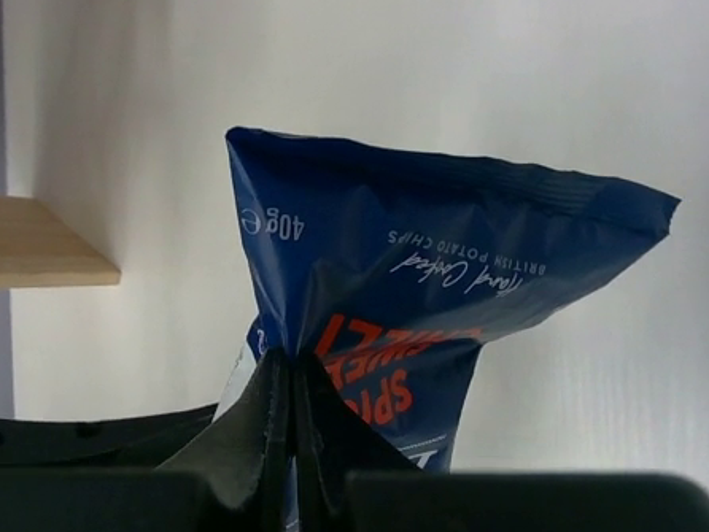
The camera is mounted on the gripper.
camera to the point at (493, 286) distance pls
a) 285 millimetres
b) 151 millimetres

b) 151 millimetres

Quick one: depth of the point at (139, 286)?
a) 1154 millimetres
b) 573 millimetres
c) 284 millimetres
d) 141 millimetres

b) 573 millimetres

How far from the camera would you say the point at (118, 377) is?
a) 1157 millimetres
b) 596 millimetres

b) 596 millimetres

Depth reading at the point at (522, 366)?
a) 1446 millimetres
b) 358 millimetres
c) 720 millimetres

b) 358 millimetres

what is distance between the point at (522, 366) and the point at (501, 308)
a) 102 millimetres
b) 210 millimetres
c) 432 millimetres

b) 210 millimetres

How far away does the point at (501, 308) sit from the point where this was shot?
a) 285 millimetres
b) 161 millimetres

b) 161 millimetres

